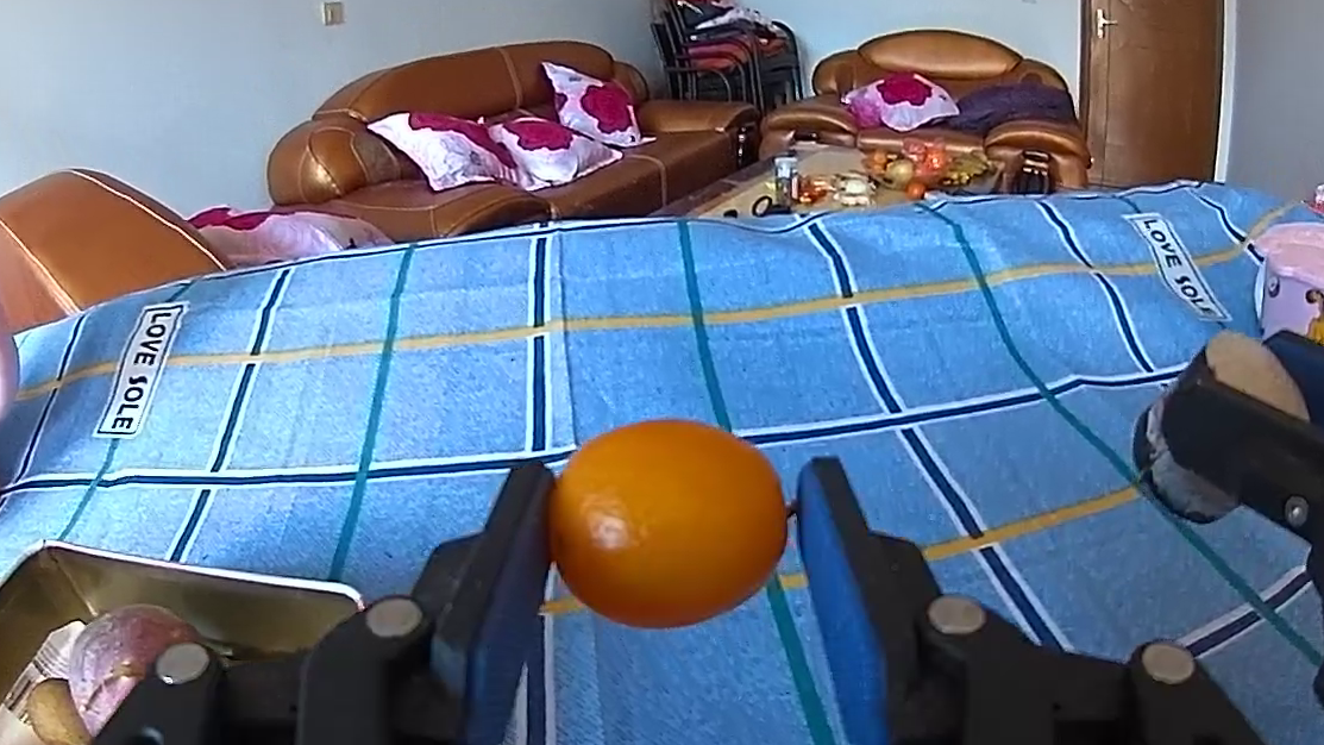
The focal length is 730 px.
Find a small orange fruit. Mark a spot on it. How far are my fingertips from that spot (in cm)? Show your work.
Where the fingertips would meet: at (674, 484), depth ≈ 13.1 cm
Small orange fruit: at (666, 513), depth ≈ 10.4 cm
Ahead = object depth − fingertip depth = 10.4 − 13.1 = -2.7 cm
Right of the fingertips ≈ -0.1 cm
Down from the fingertips ≈ -0.2 cm
Distance = √(ahead² + right² + down²) = √((-2.7)² + (-0.1)² + (-0.2)²) = 2.7 cm
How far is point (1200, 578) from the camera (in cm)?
18.8
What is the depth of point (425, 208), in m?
1.915
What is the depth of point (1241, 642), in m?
0.158
